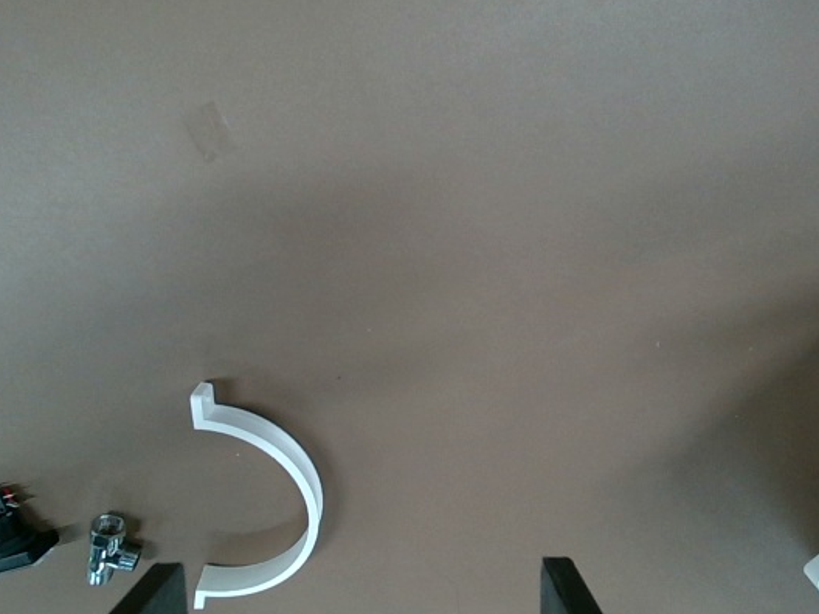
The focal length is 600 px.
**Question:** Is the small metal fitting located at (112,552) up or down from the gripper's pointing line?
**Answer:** down

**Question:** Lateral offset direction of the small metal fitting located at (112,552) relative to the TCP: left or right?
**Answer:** left

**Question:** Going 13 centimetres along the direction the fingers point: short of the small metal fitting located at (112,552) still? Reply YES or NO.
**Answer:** YES

